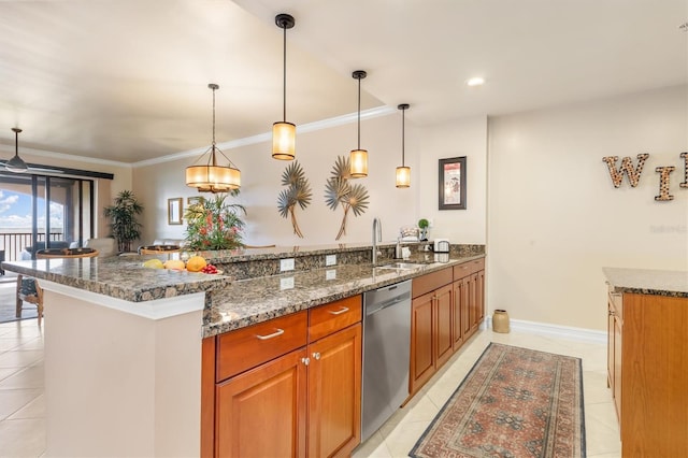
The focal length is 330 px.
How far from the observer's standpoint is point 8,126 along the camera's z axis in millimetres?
5223

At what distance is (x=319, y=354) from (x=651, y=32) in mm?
3145

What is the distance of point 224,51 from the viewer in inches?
116

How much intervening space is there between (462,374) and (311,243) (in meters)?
3.01

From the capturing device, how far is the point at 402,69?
9.39ft

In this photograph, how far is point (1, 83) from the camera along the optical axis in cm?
365

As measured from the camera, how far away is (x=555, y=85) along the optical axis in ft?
10.4

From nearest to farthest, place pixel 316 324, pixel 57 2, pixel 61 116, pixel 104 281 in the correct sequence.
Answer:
1. pixel 104 281
2. pixel 316 324
3. pixel 57 2
4. pixel 61 116

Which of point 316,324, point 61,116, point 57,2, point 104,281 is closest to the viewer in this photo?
point 104,281

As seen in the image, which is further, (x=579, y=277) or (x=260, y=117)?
(x=260, y=117)

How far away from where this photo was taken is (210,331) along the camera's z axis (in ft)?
3.24

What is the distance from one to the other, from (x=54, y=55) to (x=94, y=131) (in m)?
2.89

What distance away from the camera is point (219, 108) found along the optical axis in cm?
439

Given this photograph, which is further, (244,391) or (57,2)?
(57,2)

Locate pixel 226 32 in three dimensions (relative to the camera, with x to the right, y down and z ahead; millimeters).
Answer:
(-956, -1593, 2650)

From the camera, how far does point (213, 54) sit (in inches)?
118

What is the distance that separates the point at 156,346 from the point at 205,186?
3.41 meters

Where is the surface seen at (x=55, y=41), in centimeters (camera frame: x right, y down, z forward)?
(-249, -162, 281)

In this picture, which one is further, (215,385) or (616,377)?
(616,377)

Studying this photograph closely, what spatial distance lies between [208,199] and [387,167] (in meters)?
4.07

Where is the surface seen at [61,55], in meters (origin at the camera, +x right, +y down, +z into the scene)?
(-2.63, -1.62, 3.05)

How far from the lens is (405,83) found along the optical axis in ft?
10.3

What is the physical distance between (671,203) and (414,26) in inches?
121
